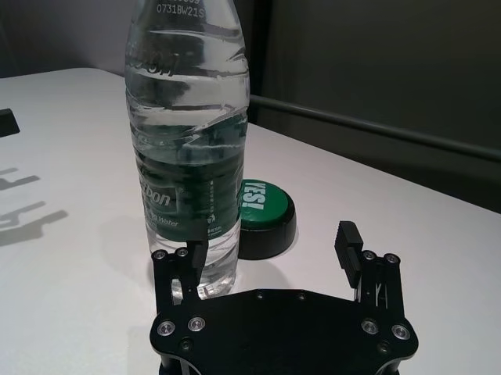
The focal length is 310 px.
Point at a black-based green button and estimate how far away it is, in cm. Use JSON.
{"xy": [264, 216], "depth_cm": 27.2}
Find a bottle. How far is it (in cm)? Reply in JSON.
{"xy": [188, 140], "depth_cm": 15.2}
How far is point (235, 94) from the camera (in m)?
0.15
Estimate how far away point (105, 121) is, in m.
0.49
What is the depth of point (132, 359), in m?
0.20
